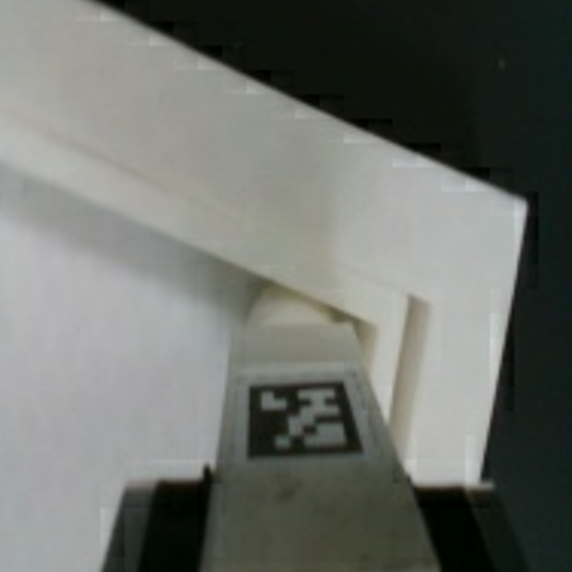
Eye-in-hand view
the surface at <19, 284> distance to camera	0.148 meters.
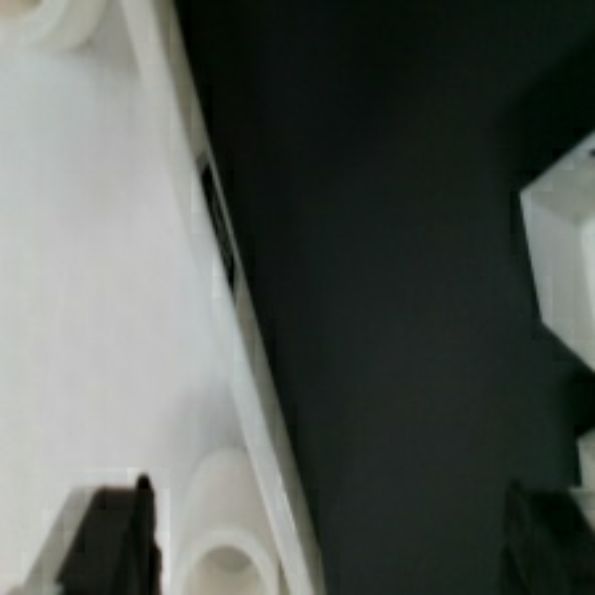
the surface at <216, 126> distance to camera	0.131 meters.
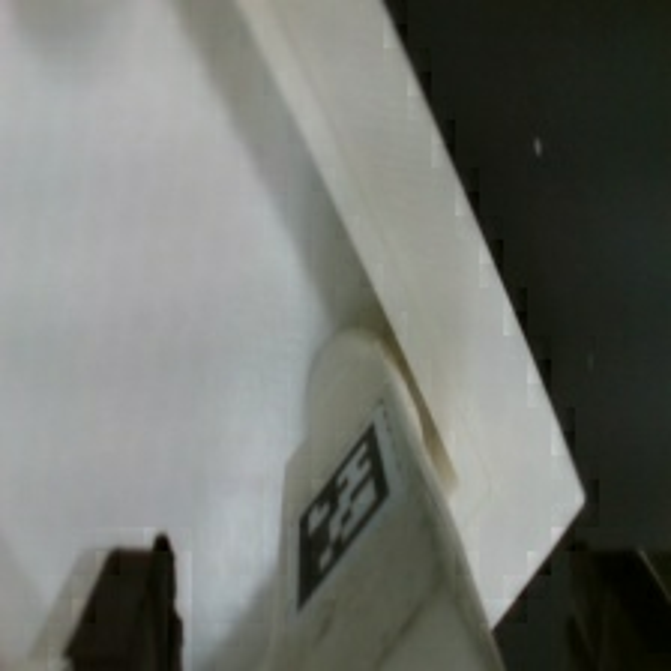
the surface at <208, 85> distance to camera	0.137 meters.
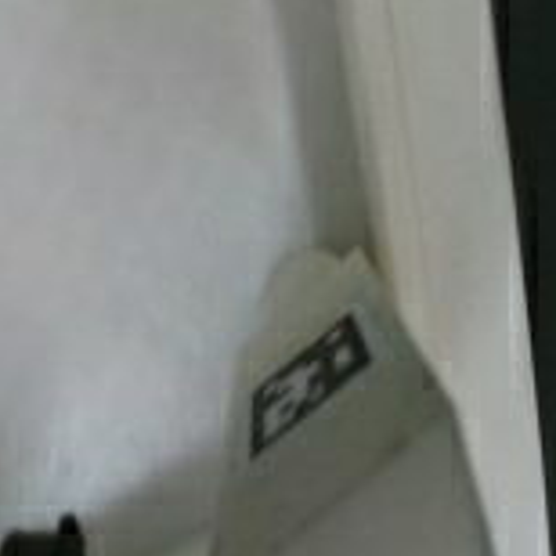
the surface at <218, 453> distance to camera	0.150 meters.
